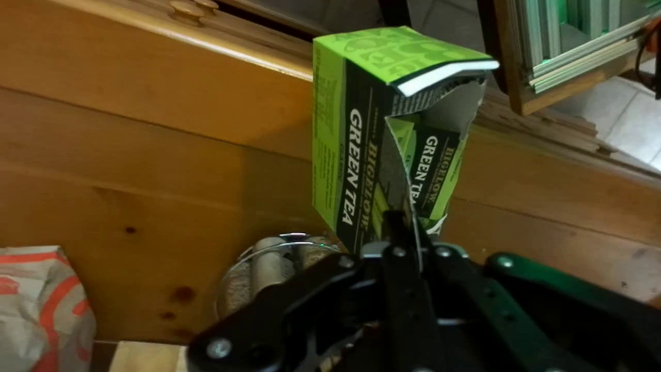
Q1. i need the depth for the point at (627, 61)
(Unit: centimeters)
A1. approx. 50.5 centimeters

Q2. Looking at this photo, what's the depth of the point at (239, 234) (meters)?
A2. approx. 0.438 meters

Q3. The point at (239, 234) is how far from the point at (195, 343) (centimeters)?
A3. approx. 36.0 centimeters

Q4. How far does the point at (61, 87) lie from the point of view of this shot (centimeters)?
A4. approx. 32.7 centimeters

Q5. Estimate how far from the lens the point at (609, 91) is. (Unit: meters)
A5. approx. 1.392 meters

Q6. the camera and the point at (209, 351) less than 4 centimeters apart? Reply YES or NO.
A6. NO

